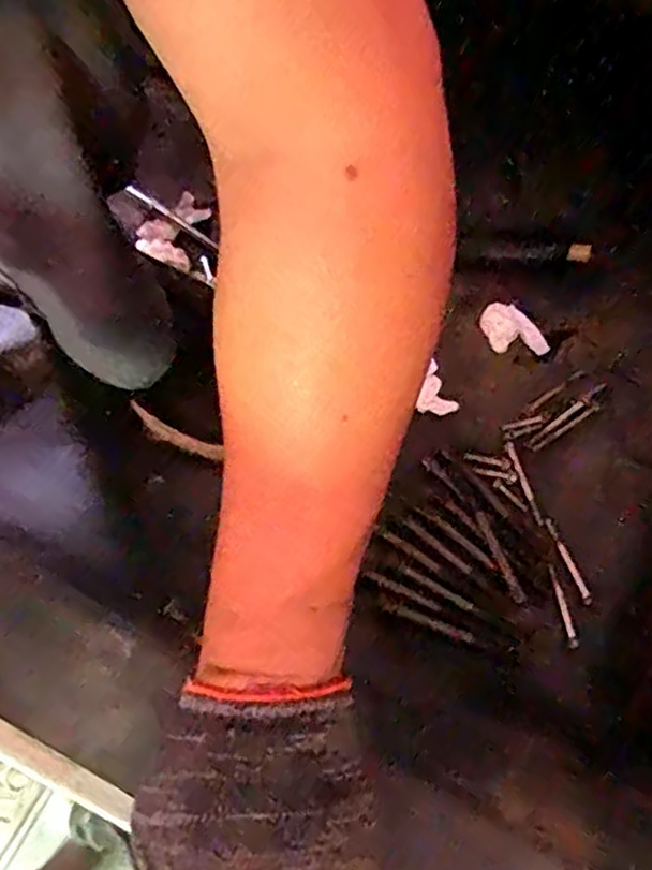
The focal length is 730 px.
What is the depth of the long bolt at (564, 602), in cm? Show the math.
Edges: (551, 566), (575, 648)
Real size ~ 5.9 cm
Size in pixels = sqrt((575 - 551)**2 + (648 - 566)**2) = 85 px
Distance = focal length * real size / size in pixels = 730 * 5.9 / 85 = 50.7 cm
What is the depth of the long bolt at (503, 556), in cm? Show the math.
Edges: (476, 508), (522, 605)
Real size ~ 7.3 cm
Size in pixels = sqrt((522 - 476)**2 + (605 - 508)**2) = 107 px
Distance = focal length * real size / size in pixels = 730 * 7.3 / 107 = 49.8 cm
